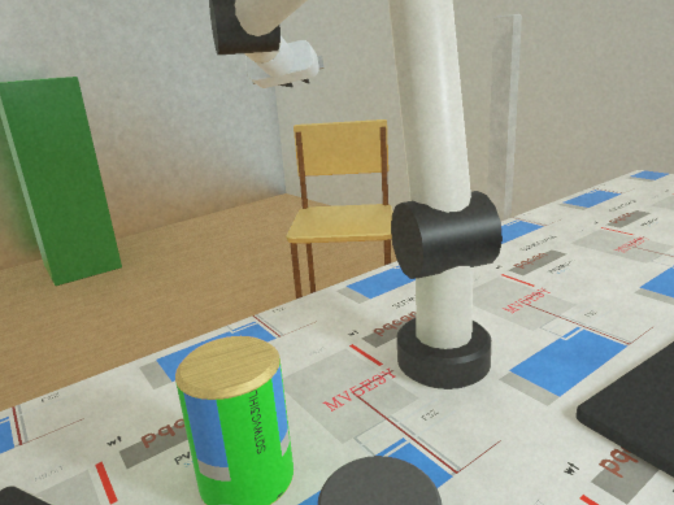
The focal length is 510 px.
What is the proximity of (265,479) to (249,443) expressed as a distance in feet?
0.121

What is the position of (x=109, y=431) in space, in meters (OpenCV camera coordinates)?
(-0.208, 0.163, 0.467)

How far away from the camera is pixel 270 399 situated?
35.1cm

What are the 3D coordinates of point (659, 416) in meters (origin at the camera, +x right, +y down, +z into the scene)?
(0.265, 0.134, 0.421)

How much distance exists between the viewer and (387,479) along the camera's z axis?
26.0 centimetres

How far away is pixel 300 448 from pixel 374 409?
79 millimetres

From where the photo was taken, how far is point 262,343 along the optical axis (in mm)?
381

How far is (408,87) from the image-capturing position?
1.436 ft

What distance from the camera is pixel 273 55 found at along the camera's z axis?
0.699m

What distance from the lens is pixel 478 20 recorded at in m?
2.603

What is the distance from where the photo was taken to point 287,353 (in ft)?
1.859

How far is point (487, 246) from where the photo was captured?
45.3 centimetres

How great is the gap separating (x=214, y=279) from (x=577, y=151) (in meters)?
1.985

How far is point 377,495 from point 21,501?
301mm

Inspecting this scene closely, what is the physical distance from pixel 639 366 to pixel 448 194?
0.250 meters

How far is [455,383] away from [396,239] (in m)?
0.147

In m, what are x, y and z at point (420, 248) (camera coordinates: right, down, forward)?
(0.072, -0.004, 0.440)

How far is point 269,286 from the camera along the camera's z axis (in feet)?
8.879
